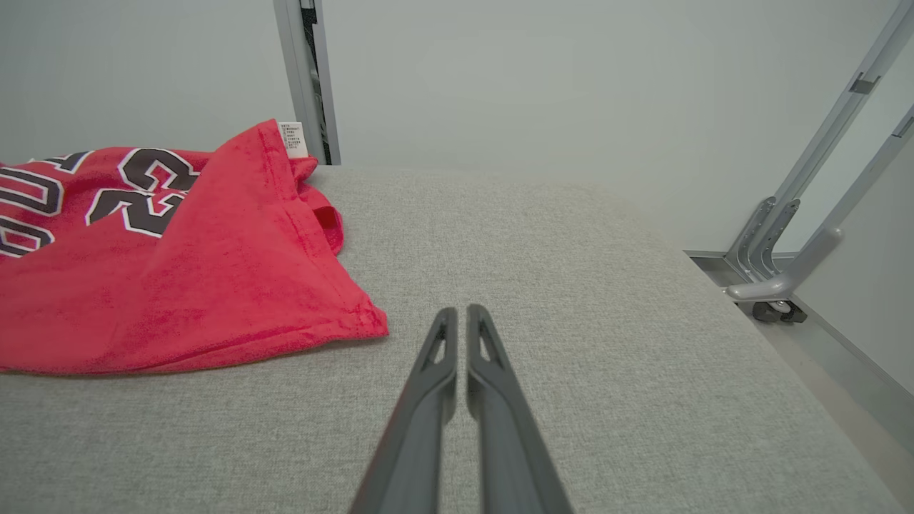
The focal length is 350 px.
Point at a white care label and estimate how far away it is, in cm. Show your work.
Position in the image: (290, 127)
Opposite edges: (289, 122), (297, 158)
Size in the image = sqrt((297 - 289)^2 + (158 - 122)^2) = 37 px
Real size: about 3.2 cm
Depth = focal length * real size / size in the image = 350 * 3.2 / 37 = 30.3 cm
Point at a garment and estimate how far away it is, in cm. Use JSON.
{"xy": [134, 297], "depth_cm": 17.6}
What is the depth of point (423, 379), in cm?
7.6
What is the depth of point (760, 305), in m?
0.844
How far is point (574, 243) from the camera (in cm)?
30.8
